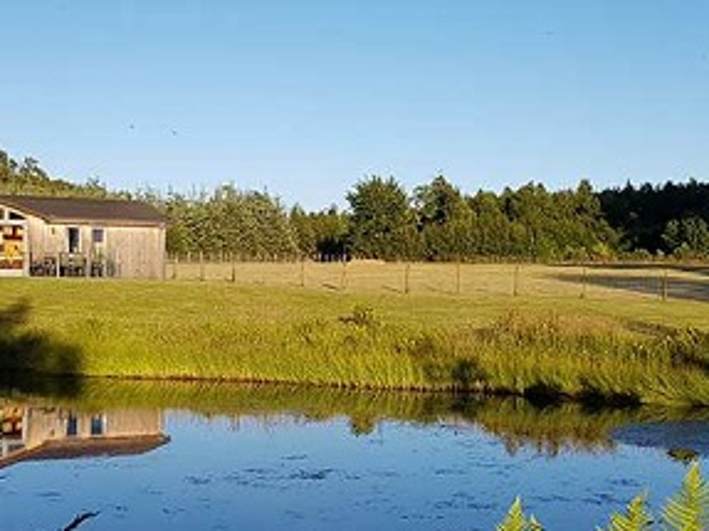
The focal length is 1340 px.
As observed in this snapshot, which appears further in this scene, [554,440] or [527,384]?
[527,384]

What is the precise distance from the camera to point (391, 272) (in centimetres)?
6314

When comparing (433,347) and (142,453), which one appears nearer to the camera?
(142,453)

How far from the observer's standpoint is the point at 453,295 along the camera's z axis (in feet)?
140

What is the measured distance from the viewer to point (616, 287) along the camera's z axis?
160ft

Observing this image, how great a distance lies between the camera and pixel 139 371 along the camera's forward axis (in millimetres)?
25989

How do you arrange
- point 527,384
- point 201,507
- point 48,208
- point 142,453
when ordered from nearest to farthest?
point 201,507 < point 142,453 < point 527,384 < point 48,208

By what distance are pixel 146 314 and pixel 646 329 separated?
11.5 m

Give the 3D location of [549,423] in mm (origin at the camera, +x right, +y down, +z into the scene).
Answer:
(3063, 2482, 21027)

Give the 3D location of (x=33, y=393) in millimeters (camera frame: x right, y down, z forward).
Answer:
(-5541, 2217, 23224)

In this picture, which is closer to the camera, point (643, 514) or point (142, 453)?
point (643, 514)

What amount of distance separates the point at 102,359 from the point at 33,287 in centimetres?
1351

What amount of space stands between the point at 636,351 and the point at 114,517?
12.7 metres

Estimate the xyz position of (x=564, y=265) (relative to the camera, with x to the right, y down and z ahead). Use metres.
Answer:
(11.97, 0.00, 76.36)

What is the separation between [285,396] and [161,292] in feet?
51.8

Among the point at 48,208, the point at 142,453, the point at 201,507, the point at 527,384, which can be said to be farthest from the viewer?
the point at 48,208

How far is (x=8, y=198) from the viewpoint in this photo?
1825 inches

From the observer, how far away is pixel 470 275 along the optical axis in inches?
2444

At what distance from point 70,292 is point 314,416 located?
706 inches

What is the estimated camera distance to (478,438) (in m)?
19.5

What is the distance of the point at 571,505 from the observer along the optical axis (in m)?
15.2

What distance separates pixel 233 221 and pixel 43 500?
208 ft

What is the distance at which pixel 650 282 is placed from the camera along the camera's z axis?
52832mm
